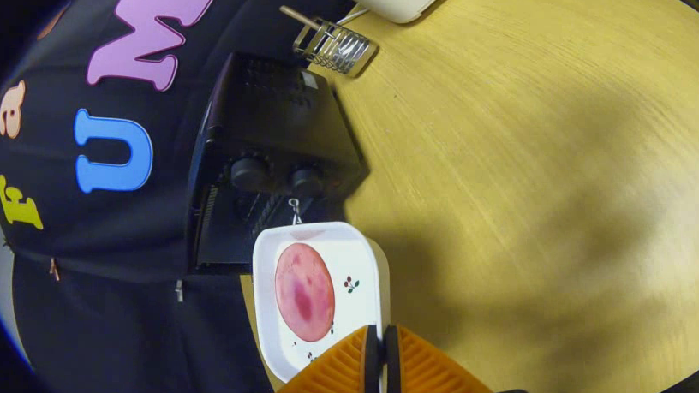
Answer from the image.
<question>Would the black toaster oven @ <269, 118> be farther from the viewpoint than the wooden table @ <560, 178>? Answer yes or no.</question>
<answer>yes</answer>
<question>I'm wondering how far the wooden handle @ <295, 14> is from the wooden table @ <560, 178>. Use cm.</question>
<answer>It comes to 46.3 centimetres.</answer>
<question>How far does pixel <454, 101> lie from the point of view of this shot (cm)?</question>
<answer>That's 25.0 centimetres.</answer>
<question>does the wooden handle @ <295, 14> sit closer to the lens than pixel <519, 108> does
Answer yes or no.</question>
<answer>no</answer>
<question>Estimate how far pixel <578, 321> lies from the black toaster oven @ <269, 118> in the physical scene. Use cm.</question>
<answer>Just about 34.9 centimetres.</answer>
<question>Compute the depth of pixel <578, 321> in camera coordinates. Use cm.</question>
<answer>It's about 13.0 centimetres away.</answer>
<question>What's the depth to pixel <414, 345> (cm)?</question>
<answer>Its depth is about 11.2 centimetres.</answer>
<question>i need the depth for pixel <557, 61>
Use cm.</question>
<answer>It's 16.1 centimetres away.</answer>
